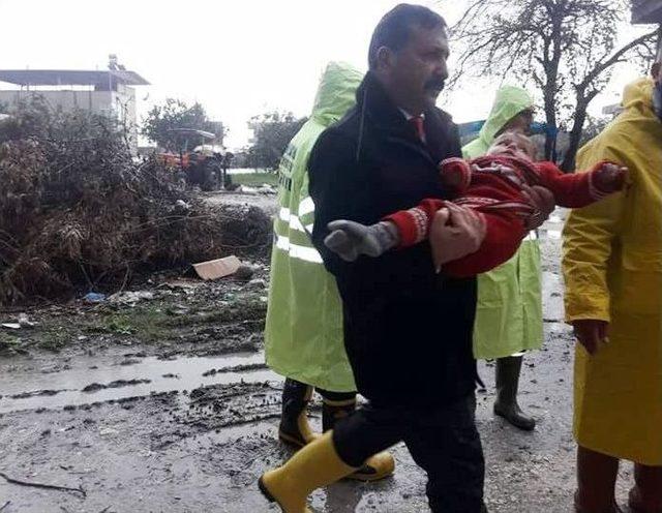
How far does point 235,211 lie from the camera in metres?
9.09

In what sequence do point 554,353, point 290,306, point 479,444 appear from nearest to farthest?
point 479,444 < point 290,306 < point 554,353

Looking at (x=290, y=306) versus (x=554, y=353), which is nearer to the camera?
(x=290, y=306)

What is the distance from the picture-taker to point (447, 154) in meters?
2.00

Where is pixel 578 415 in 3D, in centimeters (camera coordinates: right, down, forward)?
(90, 58, 247)

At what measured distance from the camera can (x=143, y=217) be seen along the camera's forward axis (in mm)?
7816

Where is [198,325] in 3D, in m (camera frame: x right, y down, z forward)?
(-1.11, 0.58, 5.68)

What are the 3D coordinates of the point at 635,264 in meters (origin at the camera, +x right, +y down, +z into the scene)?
(1.04, 0.03, 2.30)

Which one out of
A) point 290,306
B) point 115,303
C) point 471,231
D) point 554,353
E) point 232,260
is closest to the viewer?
point 471,231

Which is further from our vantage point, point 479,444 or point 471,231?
point 479,444

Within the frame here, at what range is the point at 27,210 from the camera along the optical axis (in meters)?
7.10

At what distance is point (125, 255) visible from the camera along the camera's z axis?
7305 mm

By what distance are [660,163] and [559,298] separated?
4.90 m

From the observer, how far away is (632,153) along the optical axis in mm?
2260

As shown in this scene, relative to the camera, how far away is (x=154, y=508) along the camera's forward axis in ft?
9.08

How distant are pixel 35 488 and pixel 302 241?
156 cm

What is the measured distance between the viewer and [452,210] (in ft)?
5.61

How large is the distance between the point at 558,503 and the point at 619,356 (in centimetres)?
84

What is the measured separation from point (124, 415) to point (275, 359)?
122cm

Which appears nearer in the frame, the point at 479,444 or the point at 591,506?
the point at 479,444

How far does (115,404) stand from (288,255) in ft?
5.25

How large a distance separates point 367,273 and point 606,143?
1048 mm

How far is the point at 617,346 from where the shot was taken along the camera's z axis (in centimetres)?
235
